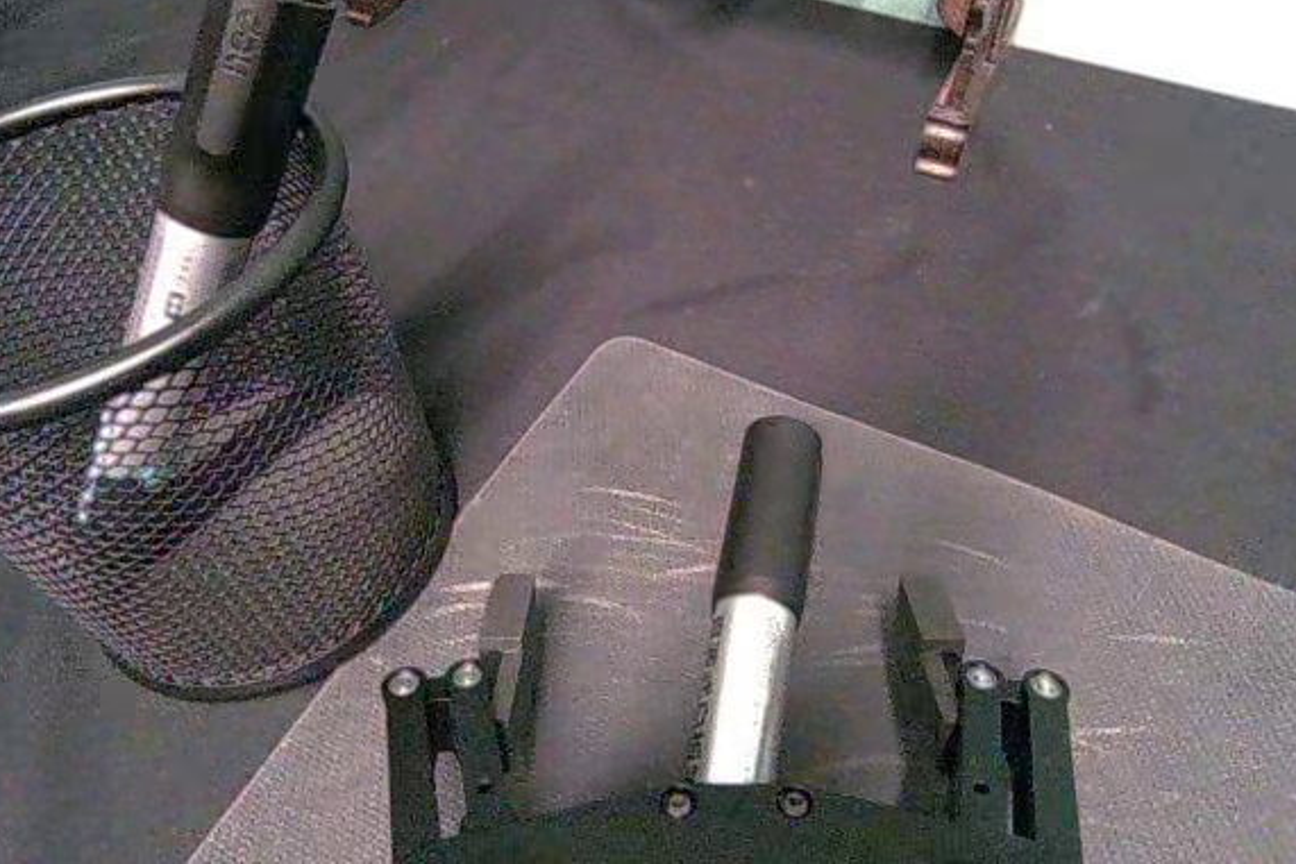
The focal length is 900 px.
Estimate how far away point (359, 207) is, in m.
0.300
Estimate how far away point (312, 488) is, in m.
0.161
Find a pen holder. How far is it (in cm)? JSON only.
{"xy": [275, 522], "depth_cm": 15.7}
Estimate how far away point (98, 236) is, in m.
0.188
